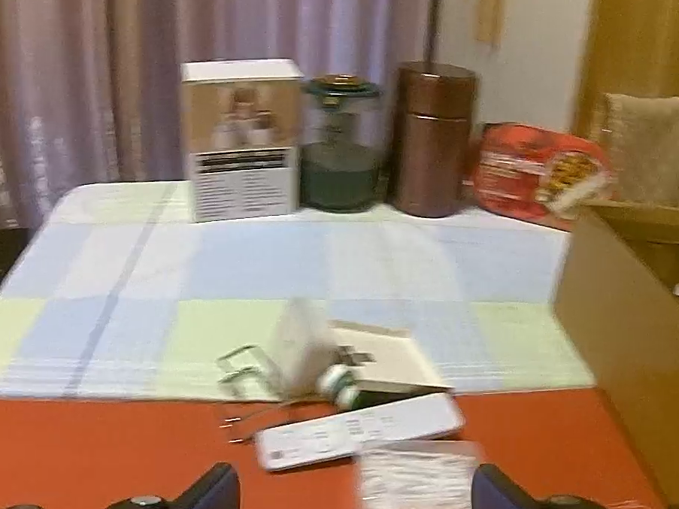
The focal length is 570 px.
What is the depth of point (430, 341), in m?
0.516
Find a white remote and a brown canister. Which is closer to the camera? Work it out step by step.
White remote: pixel (423, 417), depth ≈ 41.2 cm
Brown canister: pixel (436, 95), depth ≈ 63.8 cm
Depths: 41.2 < 63.8
Answer: white remote
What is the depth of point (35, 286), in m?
0.536
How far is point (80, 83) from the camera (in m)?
1.325
